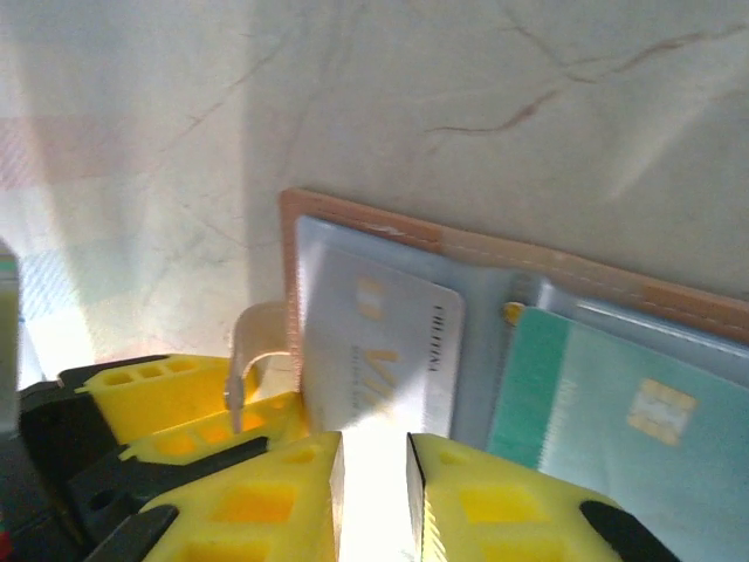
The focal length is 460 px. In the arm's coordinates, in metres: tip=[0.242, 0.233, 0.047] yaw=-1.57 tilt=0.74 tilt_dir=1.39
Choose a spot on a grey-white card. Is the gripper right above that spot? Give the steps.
Grey-white card: at (375, 351)
Where the gripper would land: (446, 401)
Error right in the image ~ -0.023 m
Error up in the image ~ 0.006 m
Image right, in the arm's axes = (cos(yaw), sin(yaw)) = (cos(-1.57), sin(-1.57)) = (0.001, -1.000)
Image up, in the arm's axes = (-sin(yaw), cos(yaw)) = (1.000, 0.001)
Move = error right * image right + error up * image up = -0.023 * (0.001, -1.000) + 0.006 * (1.000, 0.001) = (0.006, 0.023) m
Target = tip + move = (0.242, 0.233) + (0.006, 0.023) = (0.248, 0.256) m
Length of the move = sqrt(0.006**2 + 0.023**2) = 0.024 m
Lined up (within 0.02 m)? 0.024 >= 0.02, so no
